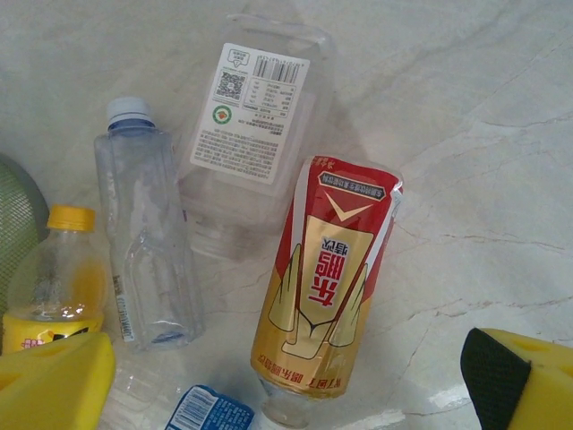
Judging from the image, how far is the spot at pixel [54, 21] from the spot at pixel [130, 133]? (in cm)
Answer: 17.8 centimetres
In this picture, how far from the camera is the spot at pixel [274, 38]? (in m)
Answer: The depth is 0.230 metres.
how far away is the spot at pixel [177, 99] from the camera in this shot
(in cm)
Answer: Approximately 29.4 centimetres.
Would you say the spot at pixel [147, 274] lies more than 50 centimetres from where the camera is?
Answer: No.
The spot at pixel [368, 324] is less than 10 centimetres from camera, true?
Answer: No.
